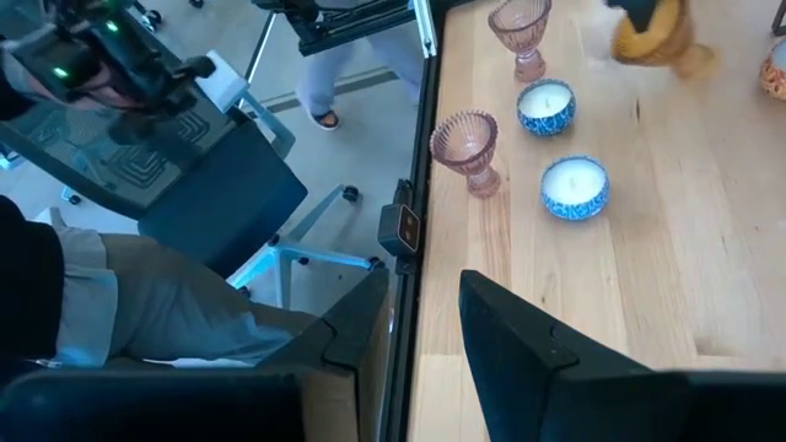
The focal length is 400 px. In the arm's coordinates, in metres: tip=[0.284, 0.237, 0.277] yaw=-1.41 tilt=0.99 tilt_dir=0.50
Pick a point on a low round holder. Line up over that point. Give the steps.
Low round holder: at (544, 124)
Going straight down, the gripper lands at: (560, 407)
Error right in the image ≈ 0.043 m, after correcting for the viewing angle (in raw pixels, the point is left of the landing spot)
Error up in the image ≈ 0.278 m
Image right, in the arm's axes = (cos(yaw), sin(yaw)) = (cos(-1.41), sin(-1.41)) = (0.160, -0.987)
Image up, in the arm's axes = (-sin(yaw), cos(yaw)) = (0.987, 0.160)
Move = error right × image right + error up × image up = 0.043 × (0.160, -0.987) + 0.278 × (0.987, 0.160) = (0.281, 0.002) m
Goal = tip + move = (0.284, 0.237) + (0.281, 0.002) = (0.565, 0.239) m
Distance to move = √(0.281² + 0.002²) = 0.281 m
Lined up to begin with (within 0.02 m)? 0.281 ≥ 0.02, so no
